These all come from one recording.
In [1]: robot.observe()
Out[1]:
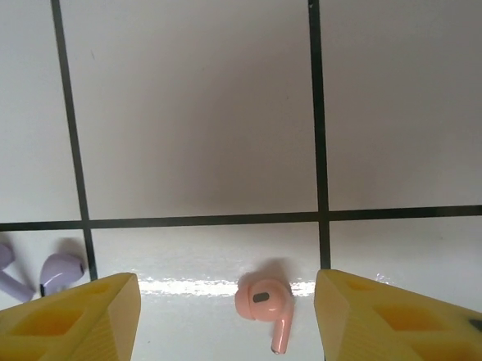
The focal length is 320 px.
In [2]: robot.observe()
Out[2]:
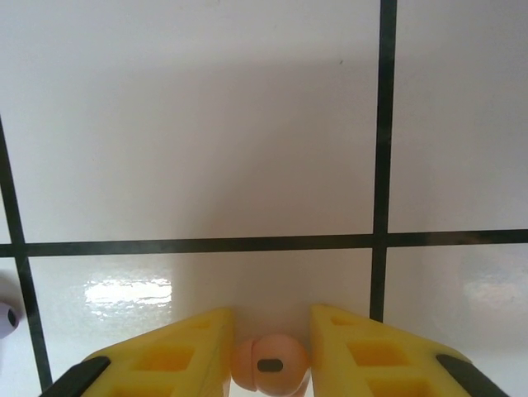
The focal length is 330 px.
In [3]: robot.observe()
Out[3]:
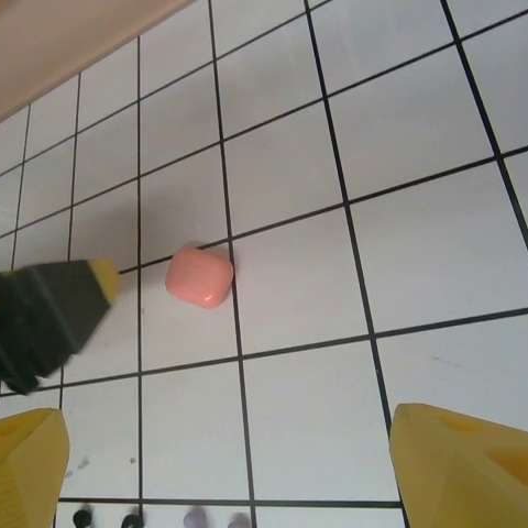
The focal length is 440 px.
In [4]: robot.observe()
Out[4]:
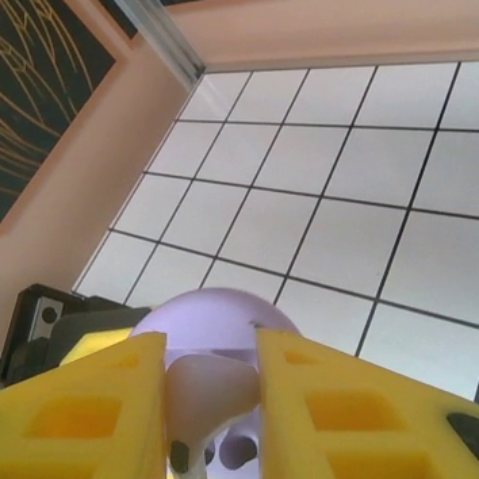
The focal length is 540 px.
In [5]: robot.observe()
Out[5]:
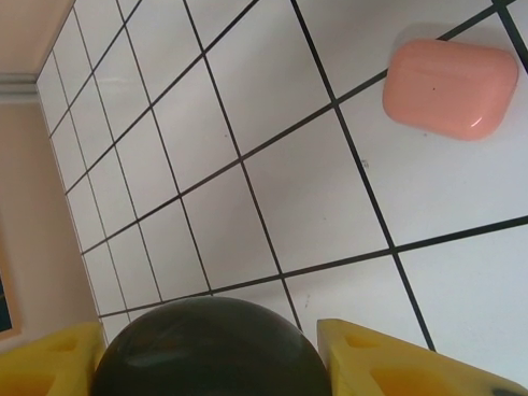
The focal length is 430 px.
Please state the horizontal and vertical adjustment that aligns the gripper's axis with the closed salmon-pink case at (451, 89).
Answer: 0.118 meters to the right / 0.024 meters up
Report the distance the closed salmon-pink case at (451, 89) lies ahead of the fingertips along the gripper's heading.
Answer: 0.136 meters
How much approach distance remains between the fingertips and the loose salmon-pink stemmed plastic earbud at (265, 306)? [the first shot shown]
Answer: 0.021 meters
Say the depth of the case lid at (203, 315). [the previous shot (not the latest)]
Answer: 0.119 meters
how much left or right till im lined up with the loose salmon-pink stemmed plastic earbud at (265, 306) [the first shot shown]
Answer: 0.016 meters to the right
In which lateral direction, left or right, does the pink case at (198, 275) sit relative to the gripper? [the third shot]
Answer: left
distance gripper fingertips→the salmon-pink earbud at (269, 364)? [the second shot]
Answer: 0.011 meters
